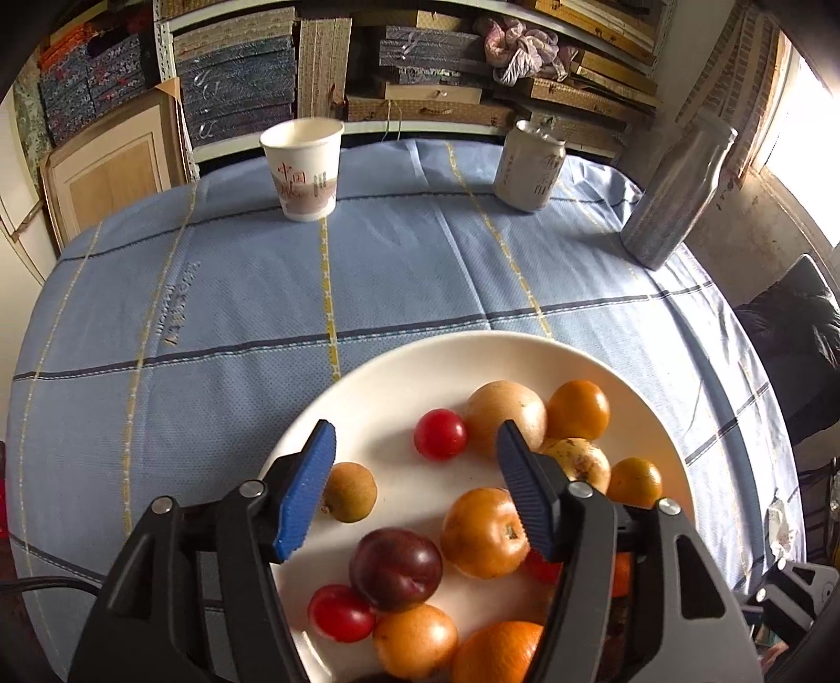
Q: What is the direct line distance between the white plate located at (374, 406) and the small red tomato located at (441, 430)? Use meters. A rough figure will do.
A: 0.04 m
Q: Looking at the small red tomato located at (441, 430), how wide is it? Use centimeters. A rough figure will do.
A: 3 cm
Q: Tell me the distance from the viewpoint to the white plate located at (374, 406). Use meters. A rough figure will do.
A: 0.16 m
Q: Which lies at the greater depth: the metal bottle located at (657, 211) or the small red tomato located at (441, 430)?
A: The metal bottle
